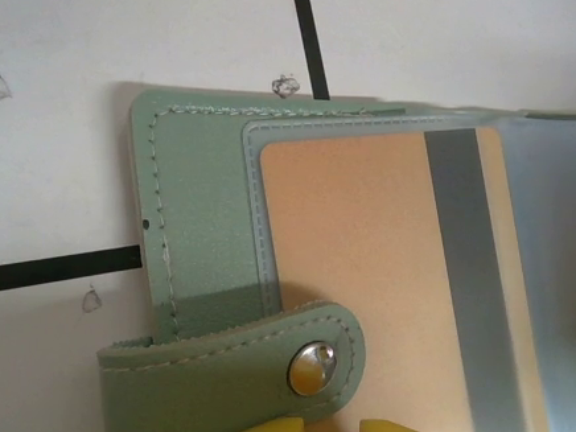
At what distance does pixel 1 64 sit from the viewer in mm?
90

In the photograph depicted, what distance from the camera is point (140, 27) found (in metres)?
0.101

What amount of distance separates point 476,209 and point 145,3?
8.0cm

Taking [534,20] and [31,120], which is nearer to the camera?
[31,120]

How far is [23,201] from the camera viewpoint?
0.087 m

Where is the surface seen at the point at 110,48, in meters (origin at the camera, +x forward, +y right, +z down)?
(0.098, -0.032, -0.030)

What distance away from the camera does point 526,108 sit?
0.140 metres

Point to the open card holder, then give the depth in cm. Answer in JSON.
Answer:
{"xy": [202, 263], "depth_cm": 9.1}

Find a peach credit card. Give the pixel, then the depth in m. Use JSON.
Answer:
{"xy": [367, 263], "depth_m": 0.102}

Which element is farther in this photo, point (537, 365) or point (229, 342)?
point (537, 365)

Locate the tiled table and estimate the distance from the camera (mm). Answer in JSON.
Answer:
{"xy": [460, 12], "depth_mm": 136}

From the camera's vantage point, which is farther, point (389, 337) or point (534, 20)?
point (534, 20)

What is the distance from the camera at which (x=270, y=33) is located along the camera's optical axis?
0.112 metres

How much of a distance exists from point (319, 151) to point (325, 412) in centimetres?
5.0

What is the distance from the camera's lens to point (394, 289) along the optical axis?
103mm

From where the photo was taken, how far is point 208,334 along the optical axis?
89 millimetres

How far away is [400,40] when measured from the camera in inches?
4.96

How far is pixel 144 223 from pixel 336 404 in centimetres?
4.6

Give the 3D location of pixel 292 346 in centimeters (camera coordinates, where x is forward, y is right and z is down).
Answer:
(8.7, 0.1, 2.2)

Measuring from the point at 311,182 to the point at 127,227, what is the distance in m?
0.035
